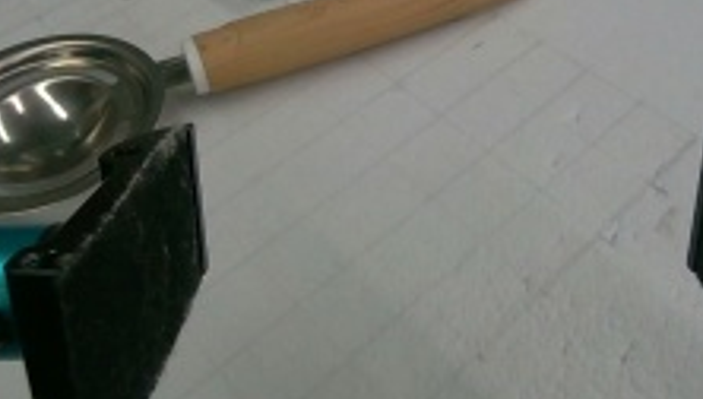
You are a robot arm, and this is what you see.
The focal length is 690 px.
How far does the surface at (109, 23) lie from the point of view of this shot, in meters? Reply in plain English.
Measured from the camera, the surface at (109, 23) is 0.245 m away.
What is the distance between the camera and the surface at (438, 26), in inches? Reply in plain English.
From the viewpoint of this photo, the surface at (438, 26) is 9.1 in away.
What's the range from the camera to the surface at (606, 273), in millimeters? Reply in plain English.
The surface at (606, 273) appears at a camera distance of 175 mm.
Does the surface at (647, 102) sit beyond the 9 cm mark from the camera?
yes
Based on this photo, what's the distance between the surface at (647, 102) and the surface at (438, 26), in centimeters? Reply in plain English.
Going straight from the surface at (647, 102) to the surface at (438, 26) covers 7.3 cm.
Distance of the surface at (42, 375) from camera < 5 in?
yes
